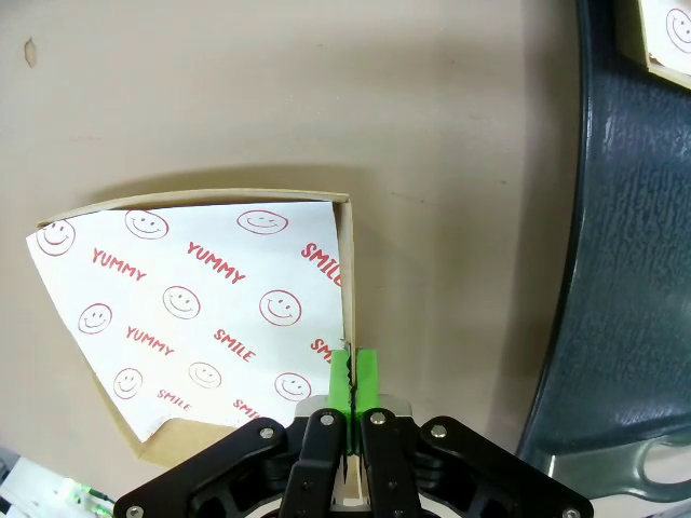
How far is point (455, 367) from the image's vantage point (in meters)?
0.160

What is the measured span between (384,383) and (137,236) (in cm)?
11.9

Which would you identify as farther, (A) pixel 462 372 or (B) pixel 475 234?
(A) pixel 462 372

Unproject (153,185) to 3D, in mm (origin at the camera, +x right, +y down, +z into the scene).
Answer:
(-77, -33, 139)

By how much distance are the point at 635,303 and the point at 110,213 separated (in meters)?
0.207

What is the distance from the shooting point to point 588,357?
5.73 inches

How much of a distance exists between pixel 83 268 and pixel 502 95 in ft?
0.546

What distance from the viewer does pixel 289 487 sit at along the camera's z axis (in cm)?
7.3

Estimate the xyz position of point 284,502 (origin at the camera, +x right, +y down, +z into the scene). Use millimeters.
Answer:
(-13, 47, 69)

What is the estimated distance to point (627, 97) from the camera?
0.102m

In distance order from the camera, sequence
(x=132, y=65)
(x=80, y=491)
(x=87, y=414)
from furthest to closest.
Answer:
1. (x=80, y=491)
2. (x=87, y=414)
3. (x=132, y=65)

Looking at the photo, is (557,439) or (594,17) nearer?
(594,17)

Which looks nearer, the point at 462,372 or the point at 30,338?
the point at 462,372

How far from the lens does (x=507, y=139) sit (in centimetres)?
11.9

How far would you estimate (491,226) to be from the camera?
0.133 metres

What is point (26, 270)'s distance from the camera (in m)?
0.168

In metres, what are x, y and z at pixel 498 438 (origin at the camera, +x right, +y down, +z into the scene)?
(0.074, 0.086, 0.176)

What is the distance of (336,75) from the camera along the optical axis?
11.7 centimetres

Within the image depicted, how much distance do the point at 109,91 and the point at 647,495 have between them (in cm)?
33.6

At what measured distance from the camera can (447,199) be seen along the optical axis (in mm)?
131

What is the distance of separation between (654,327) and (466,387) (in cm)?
9.2

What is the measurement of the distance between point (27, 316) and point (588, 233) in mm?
297

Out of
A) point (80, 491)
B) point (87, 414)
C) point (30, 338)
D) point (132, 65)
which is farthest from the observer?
point (80, 491)
